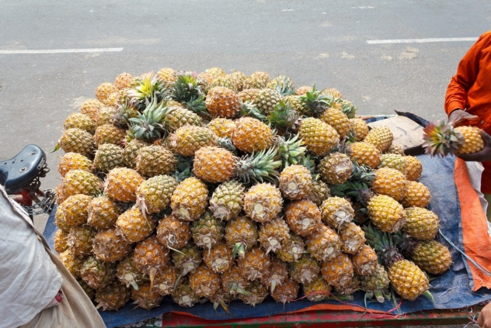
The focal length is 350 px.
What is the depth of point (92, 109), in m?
3.498
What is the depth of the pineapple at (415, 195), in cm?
303.9
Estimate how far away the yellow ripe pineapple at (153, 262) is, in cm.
240.2
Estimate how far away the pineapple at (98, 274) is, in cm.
251.0
